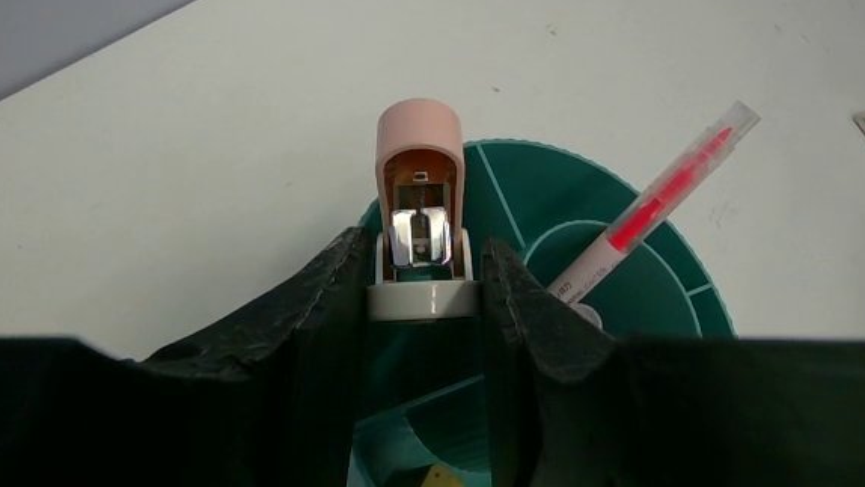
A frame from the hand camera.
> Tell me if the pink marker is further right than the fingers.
yes
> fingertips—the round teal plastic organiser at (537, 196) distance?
I estimate 3.9 inches.
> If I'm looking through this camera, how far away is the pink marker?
Roughly 6.5 inches from the viewpoint.
